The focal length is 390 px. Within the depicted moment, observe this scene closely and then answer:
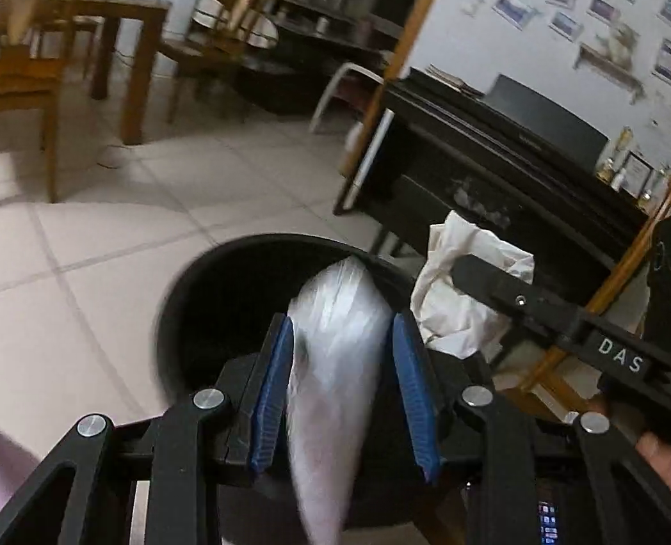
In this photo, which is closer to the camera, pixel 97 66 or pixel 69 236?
pixel 69 236

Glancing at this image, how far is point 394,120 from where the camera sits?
1933 mm

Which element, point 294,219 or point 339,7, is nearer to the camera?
point 294,219

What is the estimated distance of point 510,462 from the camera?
0.064m

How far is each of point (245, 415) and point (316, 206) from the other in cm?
211.8

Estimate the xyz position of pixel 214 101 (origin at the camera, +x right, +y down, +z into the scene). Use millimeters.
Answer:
(-976, -1336, 2843)

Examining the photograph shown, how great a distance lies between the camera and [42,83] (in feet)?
3.291

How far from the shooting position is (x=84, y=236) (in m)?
1.273

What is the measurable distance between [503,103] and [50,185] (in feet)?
6.486

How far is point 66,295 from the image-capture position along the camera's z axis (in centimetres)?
105.3

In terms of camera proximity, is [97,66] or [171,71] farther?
[171,71]

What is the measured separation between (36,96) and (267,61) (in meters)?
1.891

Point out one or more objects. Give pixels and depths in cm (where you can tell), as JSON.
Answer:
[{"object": "round black trash bin", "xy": [212, 306], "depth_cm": 30.5}, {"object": "tiled floor", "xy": [0, 249]}, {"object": "tissue", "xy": [465, 306]}, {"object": "silvery white plastic pouch", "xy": [337, 377]}, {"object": "black piano", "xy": [487, 146], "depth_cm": 146.3}]

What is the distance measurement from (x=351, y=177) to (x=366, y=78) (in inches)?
48.24

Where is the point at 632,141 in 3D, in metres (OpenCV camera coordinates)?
(1.388, -0.570, 1.394)

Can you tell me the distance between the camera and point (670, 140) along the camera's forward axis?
1.257m

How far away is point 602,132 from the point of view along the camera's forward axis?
149.5cm

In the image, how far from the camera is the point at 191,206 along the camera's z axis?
1.705 metres
